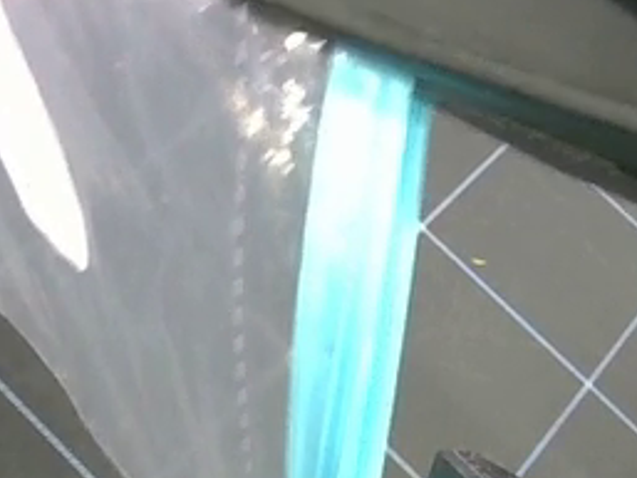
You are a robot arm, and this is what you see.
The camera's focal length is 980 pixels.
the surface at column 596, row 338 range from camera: 49 centimetres
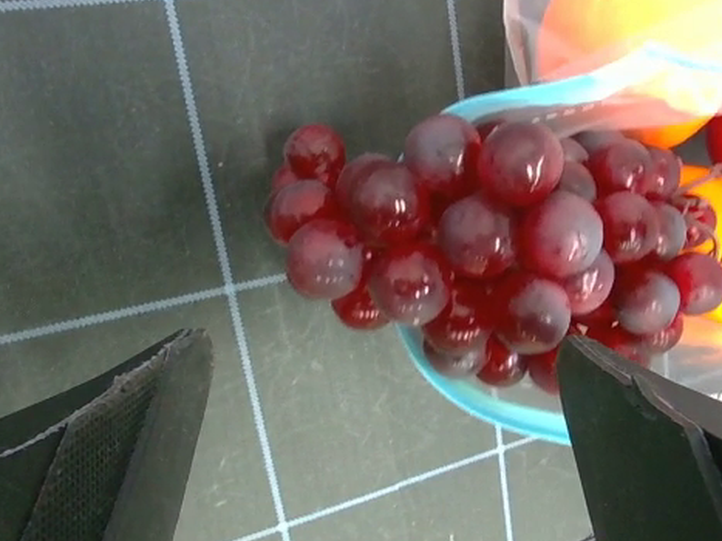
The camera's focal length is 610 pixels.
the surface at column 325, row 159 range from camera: 18 centimetres
